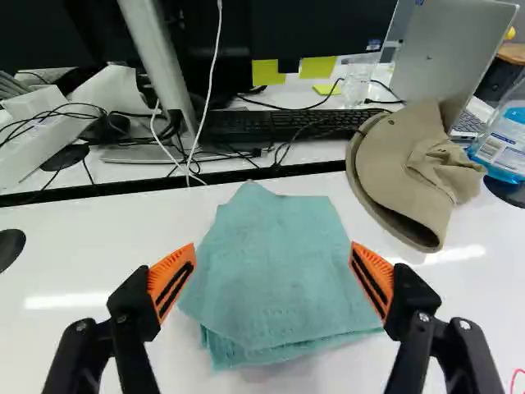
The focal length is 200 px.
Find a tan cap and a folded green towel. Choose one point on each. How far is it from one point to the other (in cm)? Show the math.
Tan cap: at (418, 168), depth ≈ 31.6 cm
Folded green towel: at (274, 279), depth ≈ 20.6 cm
Difference in the image plane ≈ 27.4 cm
Depth difference = 31.6 - 20.6 = 11.0 cm
Distance = √(difference in the image plane² + depth difference²) = √(27.4² + 11.0²) = 29.5 cm
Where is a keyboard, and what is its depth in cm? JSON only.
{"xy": [279, 125], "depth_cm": 40.9}
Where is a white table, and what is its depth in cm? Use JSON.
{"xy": [74, 238], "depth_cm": 27.2}
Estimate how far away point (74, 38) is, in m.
0.29
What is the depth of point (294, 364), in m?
0.18
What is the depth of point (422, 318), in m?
0.10
